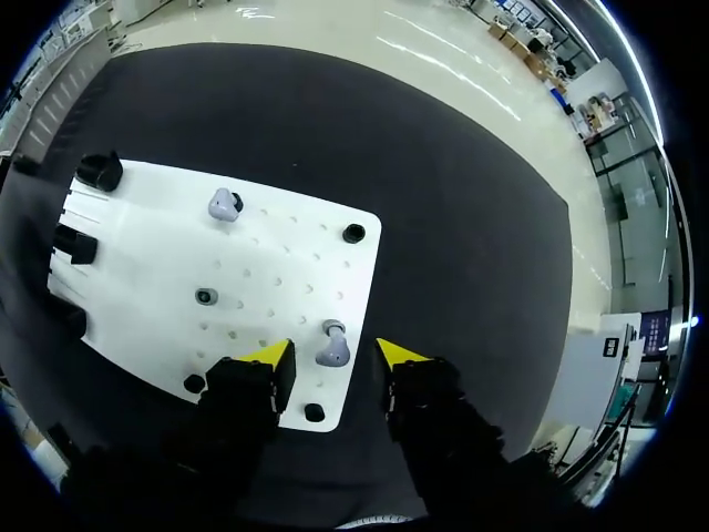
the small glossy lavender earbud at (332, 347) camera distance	4.3 inches.
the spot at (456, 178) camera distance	7.5 inches.
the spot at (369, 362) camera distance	5.9 inches.
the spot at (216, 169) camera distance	5.6 inches.
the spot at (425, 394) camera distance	2.7 inches.
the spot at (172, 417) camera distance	4.3 inches.
